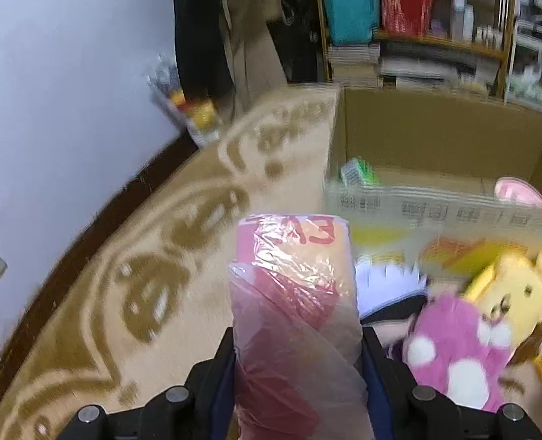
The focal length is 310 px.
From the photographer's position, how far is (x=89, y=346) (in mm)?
268

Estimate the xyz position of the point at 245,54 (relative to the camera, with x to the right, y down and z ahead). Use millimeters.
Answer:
(-108, -627, 1040)

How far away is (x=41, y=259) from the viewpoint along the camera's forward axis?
2.829 feet

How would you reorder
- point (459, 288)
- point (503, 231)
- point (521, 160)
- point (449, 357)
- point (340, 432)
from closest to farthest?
point (340, 432) < point (449, 357) < point (503, 231) < point (459, 288) < point (521, 160)

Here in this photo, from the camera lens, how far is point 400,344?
0.573 feet

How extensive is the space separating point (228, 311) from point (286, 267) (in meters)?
0.17

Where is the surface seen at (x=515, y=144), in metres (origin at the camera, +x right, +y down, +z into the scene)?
(0.261, -0.093, 0.251)

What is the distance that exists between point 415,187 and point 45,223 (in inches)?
42.98

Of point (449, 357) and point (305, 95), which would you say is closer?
point (449, 357)

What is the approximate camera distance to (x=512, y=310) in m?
0.16

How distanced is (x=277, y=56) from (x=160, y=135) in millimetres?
577

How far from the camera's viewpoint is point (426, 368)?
0.494 ft

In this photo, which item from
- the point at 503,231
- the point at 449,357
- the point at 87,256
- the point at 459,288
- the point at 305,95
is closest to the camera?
the point at 449,357

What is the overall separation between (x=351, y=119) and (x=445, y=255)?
0.544ft

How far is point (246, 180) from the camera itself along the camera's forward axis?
0.38 meters

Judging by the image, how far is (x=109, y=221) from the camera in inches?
42.92

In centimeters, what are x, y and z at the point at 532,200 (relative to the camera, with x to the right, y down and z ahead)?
(24.1, -2.7, 21.0)

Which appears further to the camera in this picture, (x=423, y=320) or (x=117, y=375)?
(x=117, y=375)

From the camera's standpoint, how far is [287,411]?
0.282 ft

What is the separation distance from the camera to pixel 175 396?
0.07 m

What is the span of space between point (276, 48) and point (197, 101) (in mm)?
356

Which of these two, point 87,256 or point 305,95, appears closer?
point 305,95

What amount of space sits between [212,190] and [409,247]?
0.26 m
